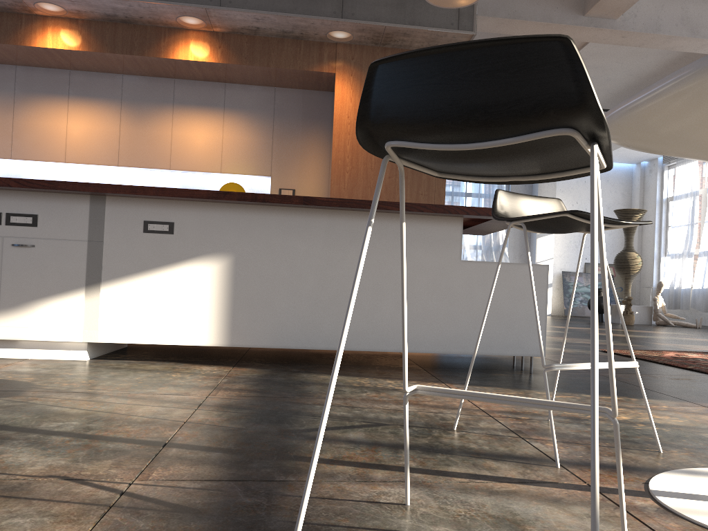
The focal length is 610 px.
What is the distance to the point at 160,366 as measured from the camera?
3275 millimetres

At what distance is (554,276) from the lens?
1559cm

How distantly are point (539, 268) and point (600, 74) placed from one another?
7.12m

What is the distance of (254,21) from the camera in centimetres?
526

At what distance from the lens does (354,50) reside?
5.65 metres

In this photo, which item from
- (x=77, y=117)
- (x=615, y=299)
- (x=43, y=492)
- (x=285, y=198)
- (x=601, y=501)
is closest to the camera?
(x=43, y=492)

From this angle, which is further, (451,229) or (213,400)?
(451,229)

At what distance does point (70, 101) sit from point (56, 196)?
308cm

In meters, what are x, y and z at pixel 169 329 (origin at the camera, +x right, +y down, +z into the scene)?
(-1.17, 0.28, 3.39)

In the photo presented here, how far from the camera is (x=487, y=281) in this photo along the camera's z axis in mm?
3614

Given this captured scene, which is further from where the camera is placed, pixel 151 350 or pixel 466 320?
pixel 151 350

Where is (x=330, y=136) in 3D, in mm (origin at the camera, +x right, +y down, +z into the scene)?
(-504, -1434, 6167)

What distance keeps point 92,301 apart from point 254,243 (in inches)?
36.5

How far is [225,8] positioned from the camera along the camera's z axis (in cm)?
503

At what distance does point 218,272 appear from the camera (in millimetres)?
3425

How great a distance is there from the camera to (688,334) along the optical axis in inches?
361

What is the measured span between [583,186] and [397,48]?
11218mm

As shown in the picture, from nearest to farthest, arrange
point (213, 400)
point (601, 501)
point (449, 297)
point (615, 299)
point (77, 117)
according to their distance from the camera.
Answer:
point (601, 501), point (615, 299), point (213, 400), point (449, 297), point (77, 117)

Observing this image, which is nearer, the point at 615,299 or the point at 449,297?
the point at 615,299

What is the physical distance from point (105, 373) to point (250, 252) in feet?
3.21

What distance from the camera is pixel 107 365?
10.6 feet

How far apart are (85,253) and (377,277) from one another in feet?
5.27

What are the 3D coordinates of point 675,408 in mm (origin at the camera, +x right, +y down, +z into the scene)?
(1297, 572, 2690)
